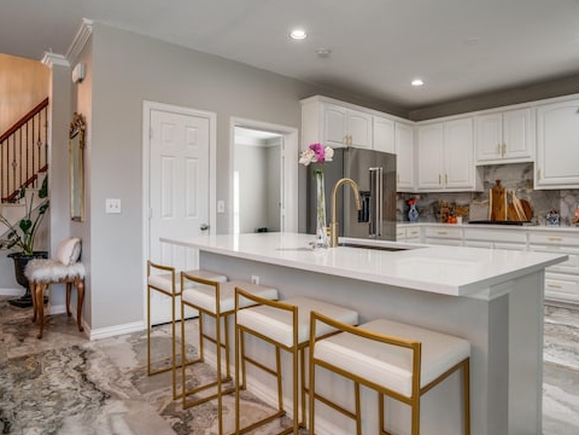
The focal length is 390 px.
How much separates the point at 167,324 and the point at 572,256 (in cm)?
436

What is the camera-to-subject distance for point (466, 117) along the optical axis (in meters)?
5.19

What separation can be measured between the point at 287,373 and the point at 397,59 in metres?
3.41

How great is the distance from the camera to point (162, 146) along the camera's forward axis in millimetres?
3754

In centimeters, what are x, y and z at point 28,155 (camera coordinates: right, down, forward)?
(-367, -88, 570)

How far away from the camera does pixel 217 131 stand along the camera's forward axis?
161 inches

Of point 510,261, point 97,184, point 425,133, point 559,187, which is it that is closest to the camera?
point 510,261

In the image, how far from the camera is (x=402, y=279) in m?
1.26

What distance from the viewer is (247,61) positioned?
4.18 meters

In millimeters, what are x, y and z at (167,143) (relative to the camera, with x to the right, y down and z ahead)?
(-1165, -713, 3779)

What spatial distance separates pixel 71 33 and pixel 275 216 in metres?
5.07

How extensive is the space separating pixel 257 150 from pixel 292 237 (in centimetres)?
557

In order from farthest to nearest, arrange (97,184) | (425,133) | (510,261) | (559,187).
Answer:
(425,133), (559,187), (97,184), (510,261)

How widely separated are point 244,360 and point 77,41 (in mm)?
3357

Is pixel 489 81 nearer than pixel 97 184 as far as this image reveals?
No

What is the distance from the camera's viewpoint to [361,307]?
180 cm

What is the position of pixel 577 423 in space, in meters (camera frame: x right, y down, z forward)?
(1.52, 1.09, 1.95)

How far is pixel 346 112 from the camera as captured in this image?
15.9ft

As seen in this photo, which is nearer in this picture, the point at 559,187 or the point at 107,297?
the point at 107,297

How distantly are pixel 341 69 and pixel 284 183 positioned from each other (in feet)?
4.89

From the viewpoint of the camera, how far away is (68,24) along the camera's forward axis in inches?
136

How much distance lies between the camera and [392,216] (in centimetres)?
498
